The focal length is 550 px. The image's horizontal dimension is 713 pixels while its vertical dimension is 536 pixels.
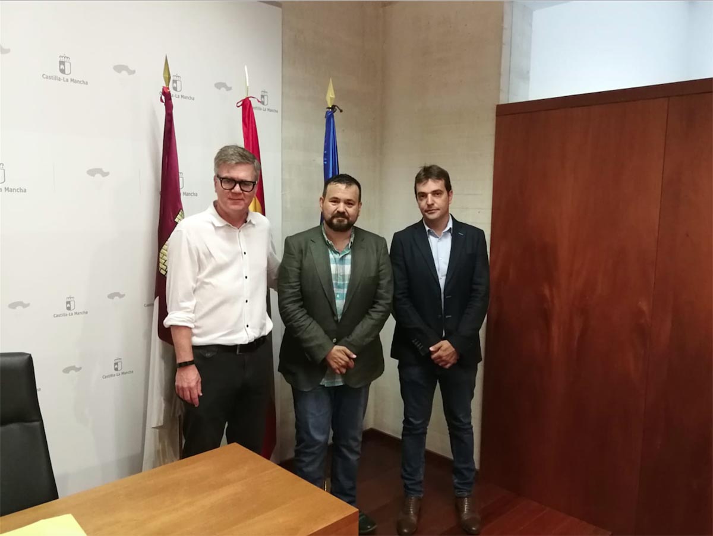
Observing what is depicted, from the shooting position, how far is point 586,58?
2887mm

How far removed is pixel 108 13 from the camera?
7.65 feet

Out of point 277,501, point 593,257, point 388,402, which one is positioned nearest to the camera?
point 277,501

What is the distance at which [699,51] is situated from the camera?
2.50m

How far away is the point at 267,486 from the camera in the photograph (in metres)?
1.42

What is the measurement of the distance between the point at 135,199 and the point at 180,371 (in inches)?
33.1

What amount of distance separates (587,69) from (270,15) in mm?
1689

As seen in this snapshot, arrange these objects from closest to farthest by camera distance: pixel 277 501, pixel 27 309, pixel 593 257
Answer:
pixel 277 501, pixel 27 309, pixel 593 257

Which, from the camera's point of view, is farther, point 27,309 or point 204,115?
point 204,115

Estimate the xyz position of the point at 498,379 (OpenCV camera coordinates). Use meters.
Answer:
(0.78, 0.61, 3.02)

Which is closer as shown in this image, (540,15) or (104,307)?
(104,307)

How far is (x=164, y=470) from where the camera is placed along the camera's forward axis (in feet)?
4.86

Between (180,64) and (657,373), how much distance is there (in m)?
2.60

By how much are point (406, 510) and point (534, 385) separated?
92cm

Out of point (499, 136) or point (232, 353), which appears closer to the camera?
point (232, 353)

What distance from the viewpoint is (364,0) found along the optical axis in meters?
3.38

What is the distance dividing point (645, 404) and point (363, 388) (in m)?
1.29

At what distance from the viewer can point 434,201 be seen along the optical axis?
2.51 m

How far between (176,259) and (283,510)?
1.15 metres

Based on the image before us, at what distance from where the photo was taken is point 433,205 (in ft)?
8.23

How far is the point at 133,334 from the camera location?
2.53 meters

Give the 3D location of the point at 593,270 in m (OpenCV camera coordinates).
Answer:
(1.13, 0.01, 2.62)

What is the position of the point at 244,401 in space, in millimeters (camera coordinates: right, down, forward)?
(-486, 579, 2389)
